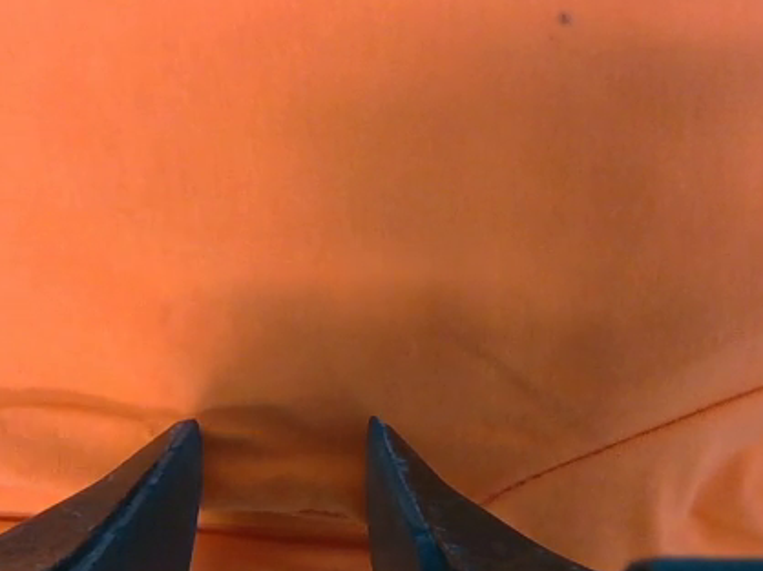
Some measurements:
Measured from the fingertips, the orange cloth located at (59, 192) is 0.066 m away.
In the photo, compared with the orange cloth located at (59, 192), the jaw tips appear lower.
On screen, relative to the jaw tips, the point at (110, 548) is lower.
